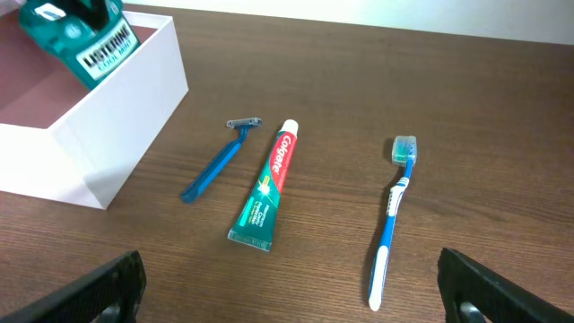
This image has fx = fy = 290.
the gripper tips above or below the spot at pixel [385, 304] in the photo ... above
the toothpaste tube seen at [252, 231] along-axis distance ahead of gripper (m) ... 0.119
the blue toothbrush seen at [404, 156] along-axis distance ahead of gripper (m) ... 0.205
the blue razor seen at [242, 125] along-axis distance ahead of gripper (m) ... 0.248
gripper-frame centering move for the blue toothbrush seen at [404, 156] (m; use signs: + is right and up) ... +0.123, -0.050
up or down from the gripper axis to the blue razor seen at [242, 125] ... down
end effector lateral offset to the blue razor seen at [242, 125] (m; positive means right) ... -0.050
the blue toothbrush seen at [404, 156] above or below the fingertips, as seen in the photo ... above
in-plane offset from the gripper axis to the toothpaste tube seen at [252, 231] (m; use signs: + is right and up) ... -0.027, -0.080
